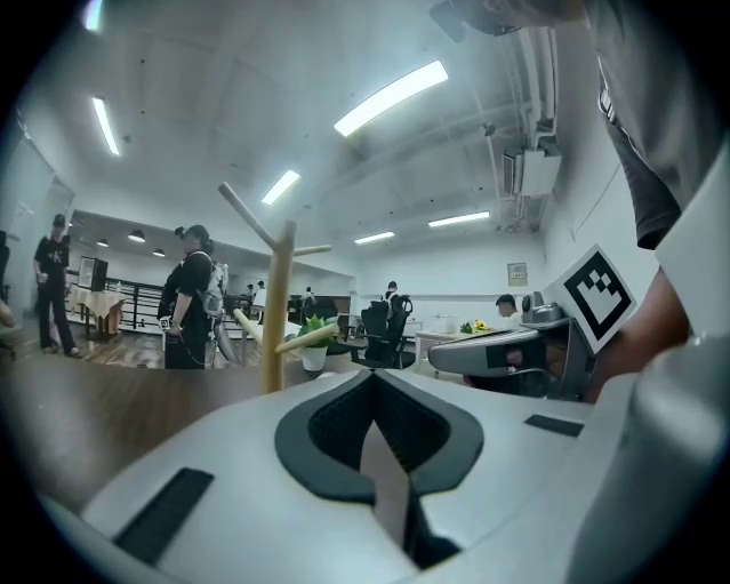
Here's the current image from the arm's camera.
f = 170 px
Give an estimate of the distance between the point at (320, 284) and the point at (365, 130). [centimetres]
Best guess: 557.2 centimetres.
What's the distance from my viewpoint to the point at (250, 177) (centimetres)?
Maybe 292.3 centimetres.
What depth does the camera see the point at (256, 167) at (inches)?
105.3 inches.
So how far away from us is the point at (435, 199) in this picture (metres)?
Looks like 3.319 metres.
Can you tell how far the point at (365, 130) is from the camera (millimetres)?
Maybe 1980 millimetres.
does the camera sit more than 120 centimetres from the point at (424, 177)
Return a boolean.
True
